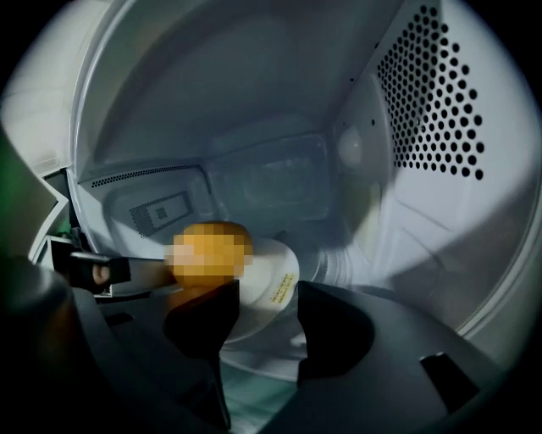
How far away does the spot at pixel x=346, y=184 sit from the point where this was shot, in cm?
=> about 13 cm
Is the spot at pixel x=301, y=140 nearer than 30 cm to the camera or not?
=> yes
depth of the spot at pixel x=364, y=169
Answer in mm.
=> about 83 mm
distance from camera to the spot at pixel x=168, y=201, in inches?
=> about 9 in
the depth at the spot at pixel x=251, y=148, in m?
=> about 0.24 m
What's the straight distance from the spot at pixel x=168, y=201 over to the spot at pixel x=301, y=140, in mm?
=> about 284 mm
